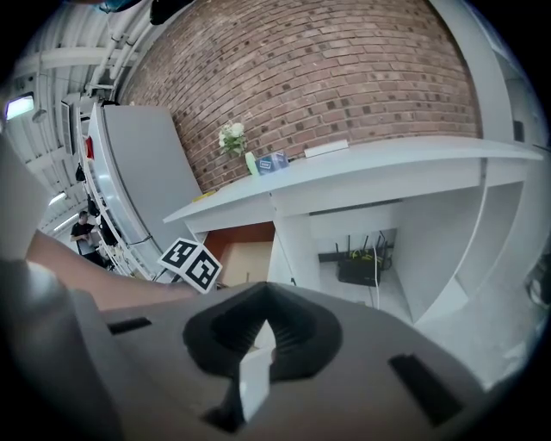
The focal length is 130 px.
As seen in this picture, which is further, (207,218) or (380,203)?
(380,203)

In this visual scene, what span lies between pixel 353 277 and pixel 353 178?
68.9cm

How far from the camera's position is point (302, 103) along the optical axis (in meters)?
0.522

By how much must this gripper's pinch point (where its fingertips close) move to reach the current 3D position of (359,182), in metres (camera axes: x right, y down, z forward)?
(0.152, -0.116, 0.080)

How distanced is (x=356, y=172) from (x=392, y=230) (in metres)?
0.729

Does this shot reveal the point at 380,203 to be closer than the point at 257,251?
No

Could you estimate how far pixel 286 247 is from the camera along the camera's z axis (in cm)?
31.1

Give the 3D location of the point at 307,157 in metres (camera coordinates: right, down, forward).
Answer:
(0.134, -0.233, 0.445)

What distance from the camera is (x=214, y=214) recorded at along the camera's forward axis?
1.052 ft

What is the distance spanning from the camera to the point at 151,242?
1.694 feet

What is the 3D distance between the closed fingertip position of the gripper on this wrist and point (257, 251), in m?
0.325

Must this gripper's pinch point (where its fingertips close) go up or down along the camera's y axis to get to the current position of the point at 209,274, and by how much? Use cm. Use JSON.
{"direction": "down", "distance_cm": 4.4}

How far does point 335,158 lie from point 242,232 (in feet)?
1.167

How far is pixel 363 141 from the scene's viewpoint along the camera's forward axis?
1.737 feet

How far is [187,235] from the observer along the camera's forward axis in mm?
721

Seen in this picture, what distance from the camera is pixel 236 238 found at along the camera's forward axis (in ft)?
1.565

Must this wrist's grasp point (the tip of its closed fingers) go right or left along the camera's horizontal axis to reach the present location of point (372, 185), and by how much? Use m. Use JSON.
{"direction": "right", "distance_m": 0.175}

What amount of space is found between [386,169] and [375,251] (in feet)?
2.506

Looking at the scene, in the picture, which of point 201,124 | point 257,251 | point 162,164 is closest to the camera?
point 257,251

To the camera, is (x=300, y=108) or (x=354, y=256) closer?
(x=300, y=108)

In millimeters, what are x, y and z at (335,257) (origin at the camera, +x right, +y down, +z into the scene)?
(429, 250, 807)

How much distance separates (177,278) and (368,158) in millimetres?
378

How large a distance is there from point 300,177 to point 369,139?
685 mm

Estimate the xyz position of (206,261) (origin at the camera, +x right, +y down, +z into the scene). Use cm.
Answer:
(-11.5, 7.3, 20.9)

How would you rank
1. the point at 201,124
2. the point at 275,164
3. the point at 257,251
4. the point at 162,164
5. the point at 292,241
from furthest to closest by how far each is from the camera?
the point at 201,124 → the point at 162,164 → the point at 257,251 → the point at 292,241 → the point at 275,164

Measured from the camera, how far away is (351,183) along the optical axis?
0.192 m

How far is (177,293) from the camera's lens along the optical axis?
0.174 metres
